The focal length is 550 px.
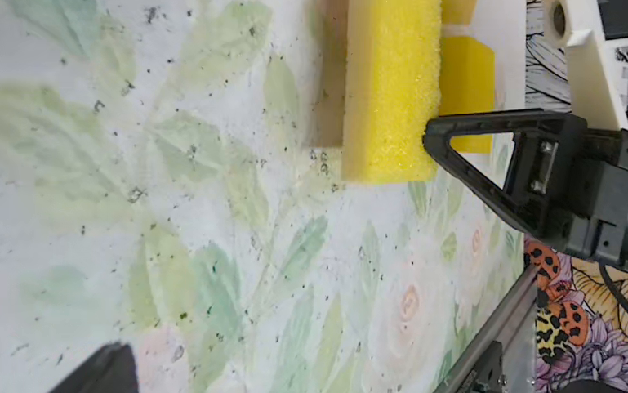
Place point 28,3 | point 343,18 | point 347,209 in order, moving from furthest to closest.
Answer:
1. point 347,209
2. point 343,18
3. point 28,3

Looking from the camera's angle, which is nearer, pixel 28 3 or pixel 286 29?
pixel 28 3

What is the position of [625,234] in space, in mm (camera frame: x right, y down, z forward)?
(170, 21, 290)

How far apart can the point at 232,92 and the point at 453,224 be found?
288 mm

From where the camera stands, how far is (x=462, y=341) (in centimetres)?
51.6

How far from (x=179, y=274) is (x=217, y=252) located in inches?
0.78

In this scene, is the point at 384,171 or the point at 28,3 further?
the point at 384,171

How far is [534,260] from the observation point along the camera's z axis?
0.776 metres

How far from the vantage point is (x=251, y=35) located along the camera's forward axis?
0.238 meters

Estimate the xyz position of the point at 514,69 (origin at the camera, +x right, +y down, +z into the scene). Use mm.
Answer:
(235, -137, 607)

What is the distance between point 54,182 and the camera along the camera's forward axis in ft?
0.592

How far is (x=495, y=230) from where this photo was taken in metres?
0.582

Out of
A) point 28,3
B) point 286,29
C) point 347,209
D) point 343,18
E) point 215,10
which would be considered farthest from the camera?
point 347,209

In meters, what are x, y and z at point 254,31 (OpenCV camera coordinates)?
(-0.026, -0.068, 0.239)

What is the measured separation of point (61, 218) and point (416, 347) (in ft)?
0.979

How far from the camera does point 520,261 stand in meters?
0.690

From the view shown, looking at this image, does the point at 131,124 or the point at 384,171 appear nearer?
the point at 131,124

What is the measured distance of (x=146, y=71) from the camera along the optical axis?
200 mm

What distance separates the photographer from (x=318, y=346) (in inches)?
12.39

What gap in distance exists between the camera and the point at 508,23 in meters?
0.577

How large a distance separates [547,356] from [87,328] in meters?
0.741

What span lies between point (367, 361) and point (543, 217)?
0.458 ft

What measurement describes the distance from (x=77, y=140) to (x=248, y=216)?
0.283 feet
